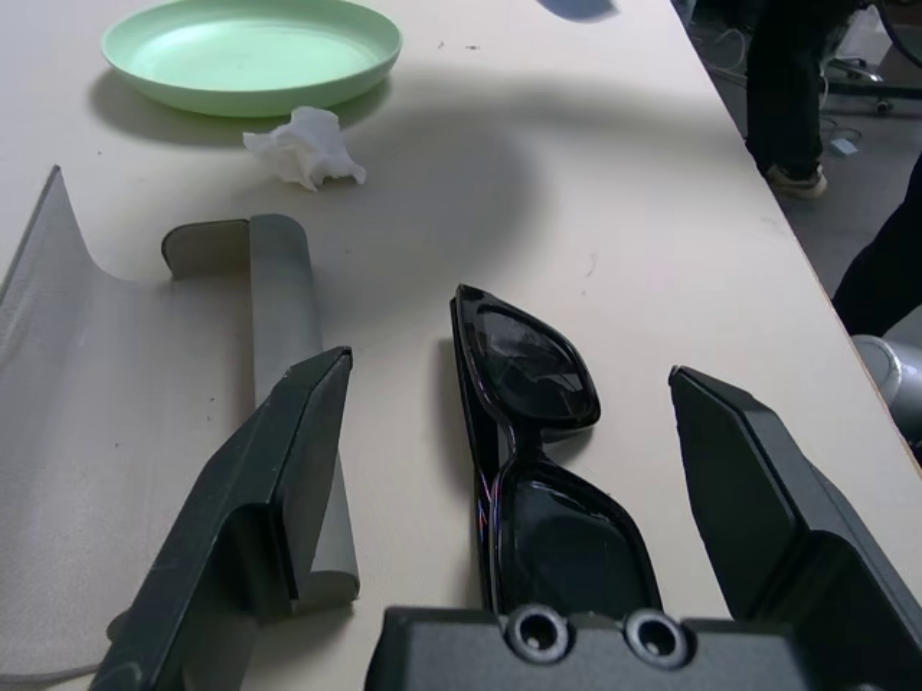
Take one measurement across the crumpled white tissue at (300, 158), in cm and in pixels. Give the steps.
Actual size ≈ 4.0 cm
Opposite edges: (273, 172), (343, 139)
Size in the image = √((343 − 273)² + (172 − 139)²) = 77 px
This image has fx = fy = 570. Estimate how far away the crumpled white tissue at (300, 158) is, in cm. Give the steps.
Distance from the camera = focal length × actual size / size in the image = 570 × 4.0 / 77 = 29.6 cm
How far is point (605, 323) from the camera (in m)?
0.24
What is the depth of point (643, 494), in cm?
18.4
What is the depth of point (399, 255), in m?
0.26
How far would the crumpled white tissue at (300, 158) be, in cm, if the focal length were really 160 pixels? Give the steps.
Distance from the camera = focal length × actual size / size in the image = 160 × 4.0 / 77 = 8.3 cm
